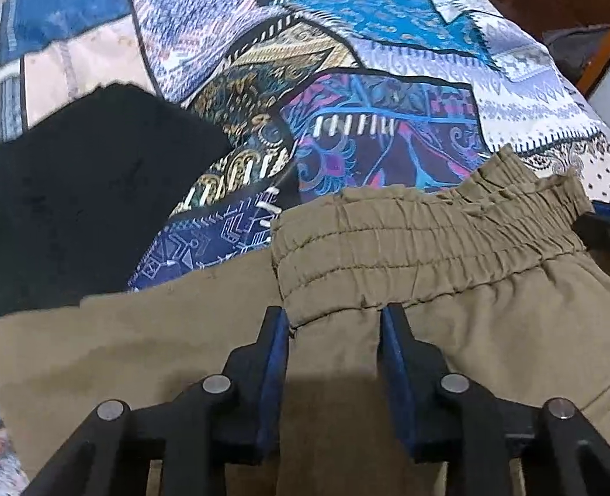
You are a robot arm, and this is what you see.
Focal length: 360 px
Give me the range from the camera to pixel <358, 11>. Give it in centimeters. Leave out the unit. 28.7
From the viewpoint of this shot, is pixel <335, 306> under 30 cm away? Yes
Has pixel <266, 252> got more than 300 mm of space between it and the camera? No
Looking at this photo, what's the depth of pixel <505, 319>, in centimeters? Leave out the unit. 13.0
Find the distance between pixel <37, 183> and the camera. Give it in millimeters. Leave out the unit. 263
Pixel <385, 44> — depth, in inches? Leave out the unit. 10.2
